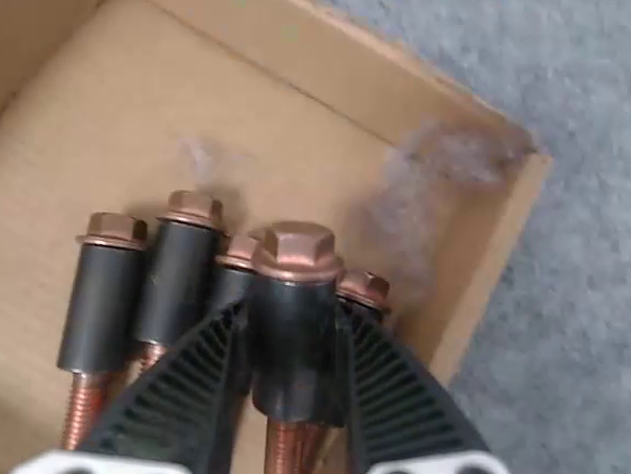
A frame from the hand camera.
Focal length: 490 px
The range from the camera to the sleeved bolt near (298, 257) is 115 millimeters.
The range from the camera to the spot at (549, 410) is 159 millimeters.
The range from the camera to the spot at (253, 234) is 167 millimeters.
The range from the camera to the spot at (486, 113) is 145 millimeters.
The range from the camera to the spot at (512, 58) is 187 millimeters.
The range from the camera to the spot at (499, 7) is 192 millimeters.
